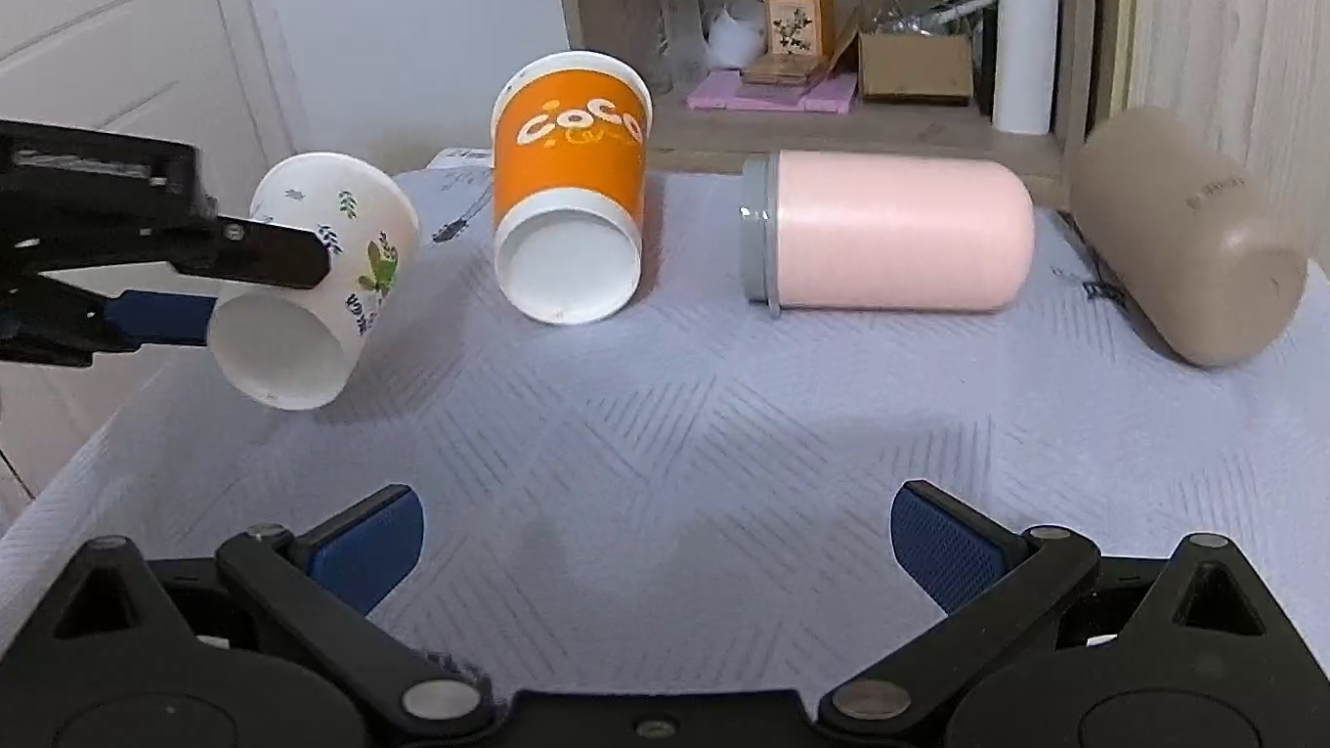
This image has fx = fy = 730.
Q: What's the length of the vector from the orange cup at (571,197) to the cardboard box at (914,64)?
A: 54.7 centimetres.
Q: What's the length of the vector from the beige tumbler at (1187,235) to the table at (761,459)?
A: 17.9 centimetres.
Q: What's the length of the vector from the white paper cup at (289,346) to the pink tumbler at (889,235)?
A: 21.3 centimetres.
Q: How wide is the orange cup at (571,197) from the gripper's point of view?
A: 6.8 centimetres.
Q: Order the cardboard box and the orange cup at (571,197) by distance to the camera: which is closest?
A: The orange cup.
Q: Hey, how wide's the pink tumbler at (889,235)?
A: 6.1 centimetres.
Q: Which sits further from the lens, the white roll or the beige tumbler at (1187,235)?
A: The white roll.
